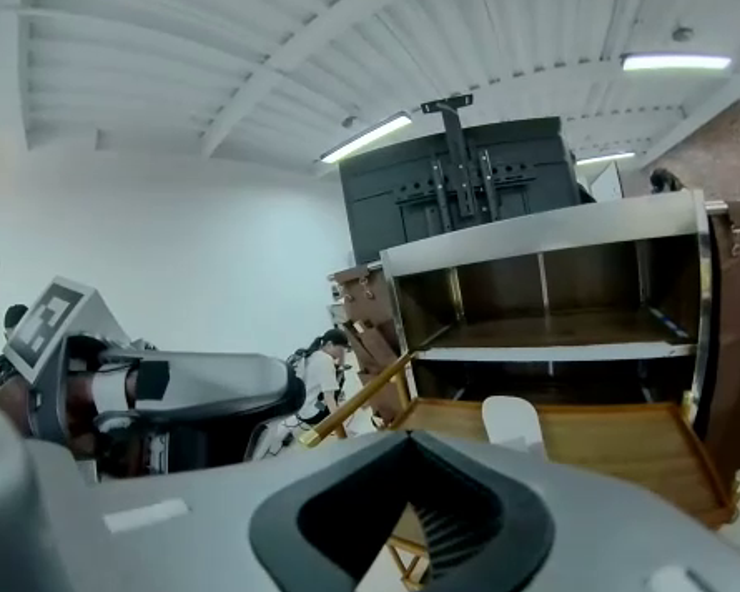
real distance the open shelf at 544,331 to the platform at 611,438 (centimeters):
34.2
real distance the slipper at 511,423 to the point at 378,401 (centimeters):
58.4
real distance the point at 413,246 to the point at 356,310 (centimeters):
32.5
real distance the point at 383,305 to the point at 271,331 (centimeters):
233.0
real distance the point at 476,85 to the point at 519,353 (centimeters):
301.4
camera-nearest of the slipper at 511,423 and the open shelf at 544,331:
slipper
